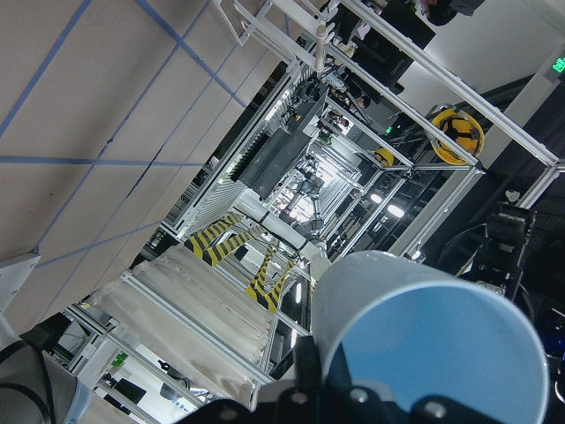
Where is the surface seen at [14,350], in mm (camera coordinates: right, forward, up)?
(-382, 576, -193)

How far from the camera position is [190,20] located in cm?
62.9

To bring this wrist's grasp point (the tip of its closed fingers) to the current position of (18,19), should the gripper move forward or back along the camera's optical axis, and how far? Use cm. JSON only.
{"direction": "forward", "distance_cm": 19.8}

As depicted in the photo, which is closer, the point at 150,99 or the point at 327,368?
the point at 327,368

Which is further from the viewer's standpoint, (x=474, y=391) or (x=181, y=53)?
(x=181, y=53)

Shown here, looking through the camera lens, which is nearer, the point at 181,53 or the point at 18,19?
the point at 18,19

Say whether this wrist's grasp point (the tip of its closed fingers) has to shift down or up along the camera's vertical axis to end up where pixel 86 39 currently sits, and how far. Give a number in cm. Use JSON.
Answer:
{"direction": "up", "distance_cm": 25.1}

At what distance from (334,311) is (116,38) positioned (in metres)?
0.483

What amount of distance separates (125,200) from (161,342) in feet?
5.598

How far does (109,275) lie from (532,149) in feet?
4.536

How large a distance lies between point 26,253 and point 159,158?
0.352 meters

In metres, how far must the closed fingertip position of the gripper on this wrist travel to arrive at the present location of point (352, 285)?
0.033

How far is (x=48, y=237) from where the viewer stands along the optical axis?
71.1 centimetres

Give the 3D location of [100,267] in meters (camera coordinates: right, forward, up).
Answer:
(-0.506, 1.122, -0.147)

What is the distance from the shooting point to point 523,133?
1.272 meters

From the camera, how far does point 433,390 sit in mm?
180

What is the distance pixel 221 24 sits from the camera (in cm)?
73.6

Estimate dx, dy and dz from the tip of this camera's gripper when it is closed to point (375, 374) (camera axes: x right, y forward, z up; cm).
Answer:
(3.2, 4.0, -2.1)

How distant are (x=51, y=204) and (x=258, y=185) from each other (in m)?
1.443

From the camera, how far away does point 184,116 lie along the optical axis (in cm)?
89.4

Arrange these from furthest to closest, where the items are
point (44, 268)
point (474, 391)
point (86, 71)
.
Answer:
point (44, 268), point (86, 71), point (474, 391)

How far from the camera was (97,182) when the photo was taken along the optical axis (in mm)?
736

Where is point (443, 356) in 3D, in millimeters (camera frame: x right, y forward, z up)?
(71, 182, -63)

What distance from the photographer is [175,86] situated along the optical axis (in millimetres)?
743

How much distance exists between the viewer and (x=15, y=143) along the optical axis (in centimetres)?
46.6

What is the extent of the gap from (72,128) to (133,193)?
1.335ft

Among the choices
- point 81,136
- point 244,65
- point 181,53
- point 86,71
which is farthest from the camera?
point 244,65
